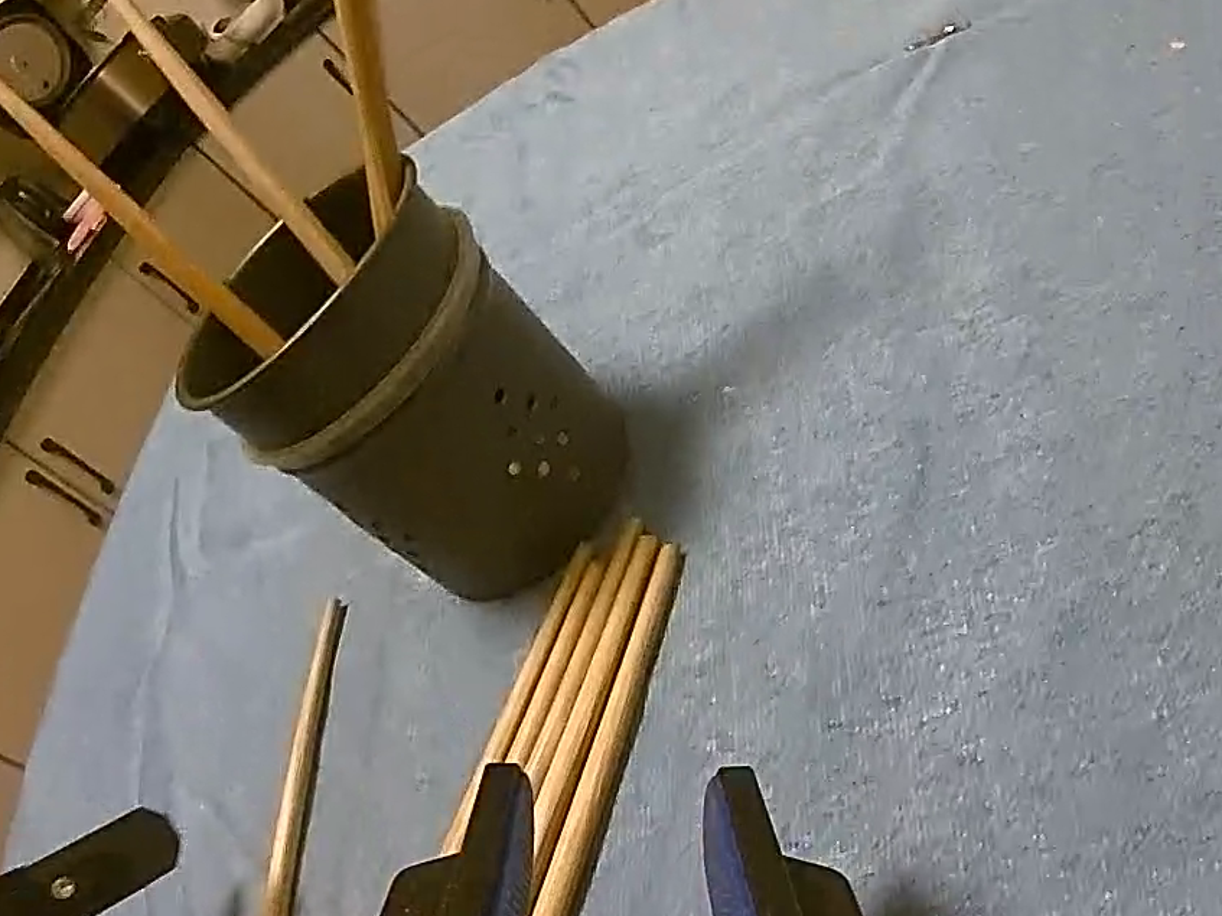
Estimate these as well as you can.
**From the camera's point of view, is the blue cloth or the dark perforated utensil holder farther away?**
I think the dark perforated utensil holder.

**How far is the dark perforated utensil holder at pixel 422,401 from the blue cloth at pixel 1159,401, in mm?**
roughly 162 millimetres

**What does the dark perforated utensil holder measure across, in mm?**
Maybe 69 millimetres.

